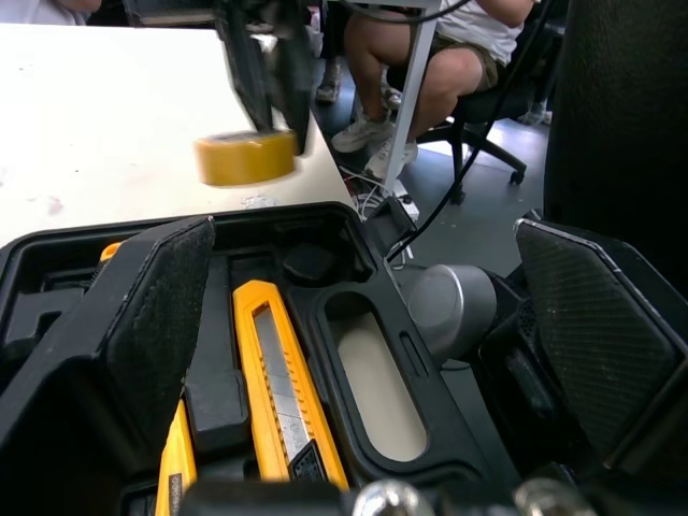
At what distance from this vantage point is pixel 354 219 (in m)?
0.262

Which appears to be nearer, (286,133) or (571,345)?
(571,345)

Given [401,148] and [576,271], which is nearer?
[576,271]

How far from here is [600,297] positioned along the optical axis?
0.070m

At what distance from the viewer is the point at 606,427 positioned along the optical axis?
0.224 feet

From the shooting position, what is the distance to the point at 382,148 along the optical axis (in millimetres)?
1340

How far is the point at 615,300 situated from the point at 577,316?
0.40 inches

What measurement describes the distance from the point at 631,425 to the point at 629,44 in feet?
0.666

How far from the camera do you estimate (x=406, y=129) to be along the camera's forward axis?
1147 millimetres

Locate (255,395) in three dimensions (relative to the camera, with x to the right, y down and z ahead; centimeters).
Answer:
(-3.7, 6.0, 18.3)

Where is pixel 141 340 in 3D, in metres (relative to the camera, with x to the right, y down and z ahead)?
(-0.030, 0.013, 0.063)

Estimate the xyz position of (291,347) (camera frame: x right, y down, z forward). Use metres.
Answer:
(-0.023, 0.044, 0.203)

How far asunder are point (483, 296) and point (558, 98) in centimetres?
19.0

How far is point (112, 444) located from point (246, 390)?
130 millimetres

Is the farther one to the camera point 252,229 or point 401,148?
point 401,148

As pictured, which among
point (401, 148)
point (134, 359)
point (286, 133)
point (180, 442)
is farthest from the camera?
point (401, 148)

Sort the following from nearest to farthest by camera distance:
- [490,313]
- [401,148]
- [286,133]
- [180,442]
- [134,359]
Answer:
[134,359] < [180,442] < [286,133] < [490,313] < [401,148]

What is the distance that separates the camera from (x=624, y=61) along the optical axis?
19.9 centimetres

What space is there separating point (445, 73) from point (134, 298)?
1.172 meters

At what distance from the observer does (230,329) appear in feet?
0.699

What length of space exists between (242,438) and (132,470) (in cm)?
11.6

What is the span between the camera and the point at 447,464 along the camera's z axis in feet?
0.543

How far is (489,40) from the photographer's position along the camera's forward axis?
109.8 centimetres
